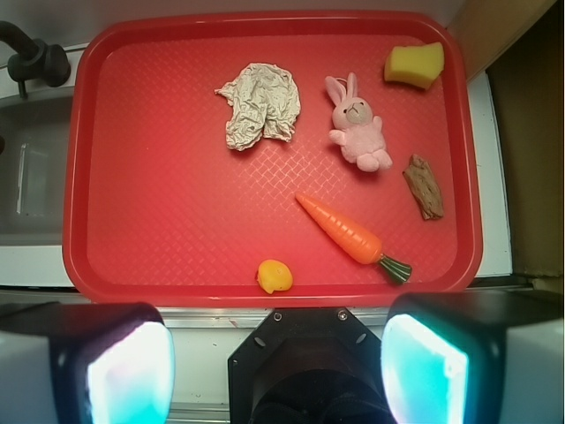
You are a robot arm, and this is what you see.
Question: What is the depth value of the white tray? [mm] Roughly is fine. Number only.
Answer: No white tray in view.

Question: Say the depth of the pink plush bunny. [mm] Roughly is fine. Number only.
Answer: 268

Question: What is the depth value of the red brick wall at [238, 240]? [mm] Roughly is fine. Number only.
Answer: No red brick wall in view.

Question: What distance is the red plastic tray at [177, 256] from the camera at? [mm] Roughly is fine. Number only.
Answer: 287

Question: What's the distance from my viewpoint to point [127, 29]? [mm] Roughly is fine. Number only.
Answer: 306

